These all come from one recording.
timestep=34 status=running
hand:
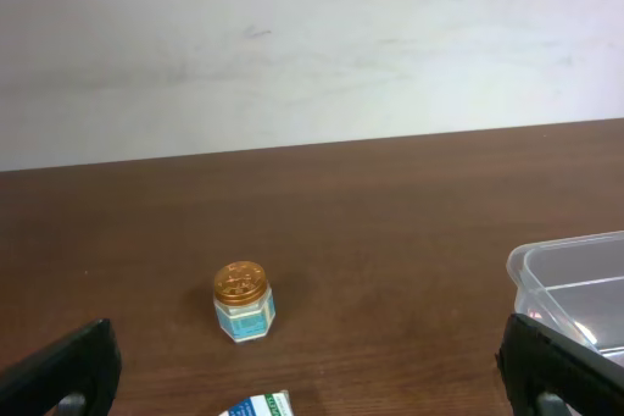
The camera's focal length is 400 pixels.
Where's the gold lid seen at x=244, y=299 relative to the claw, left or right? Left
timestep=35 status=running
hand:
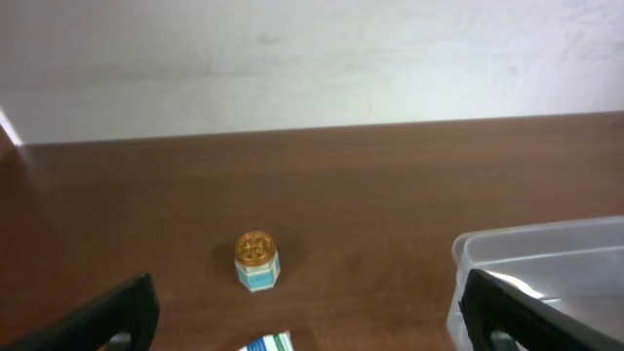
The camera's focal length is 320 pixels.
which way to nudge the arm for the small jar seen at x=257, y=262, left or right Left
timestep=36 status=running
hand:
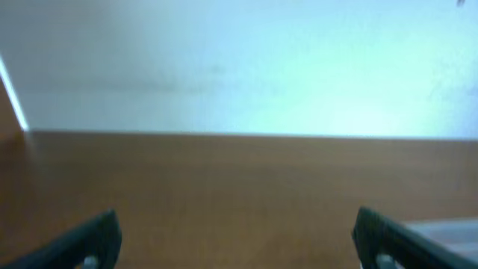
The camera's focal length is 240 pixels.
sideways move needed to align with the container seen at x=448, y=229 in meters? 0.214 m to the right
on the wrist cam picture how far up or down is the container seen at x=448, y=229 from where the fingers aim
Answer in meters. 0.122 m down
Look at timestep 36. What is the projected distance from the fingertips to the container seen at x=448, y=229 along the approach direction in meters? 0.108 m
